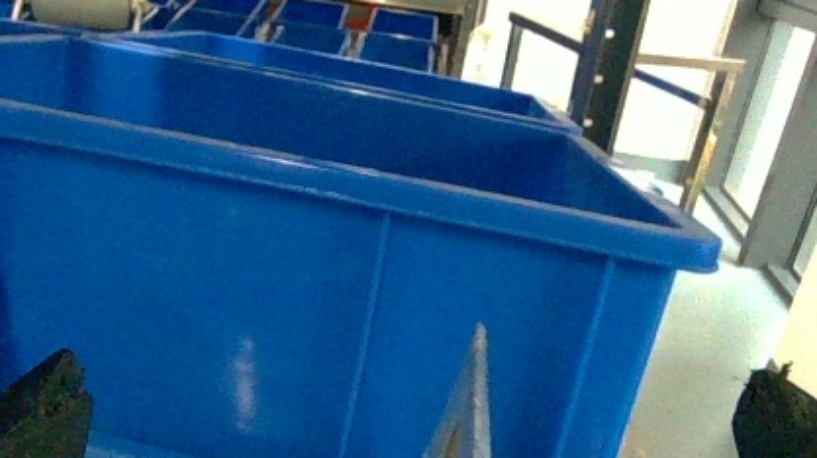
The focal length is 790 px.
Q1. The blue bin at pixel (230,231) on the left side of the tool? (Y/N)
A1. Y.

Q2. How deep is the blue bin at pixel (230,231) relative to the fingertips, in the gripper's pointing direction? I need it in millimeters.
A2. It's 222 millimeters.

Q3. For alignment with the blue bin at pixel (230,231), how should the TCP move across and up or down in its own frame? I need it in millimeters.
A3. Shift 63 millimeters to the left and 121 millimeters down.

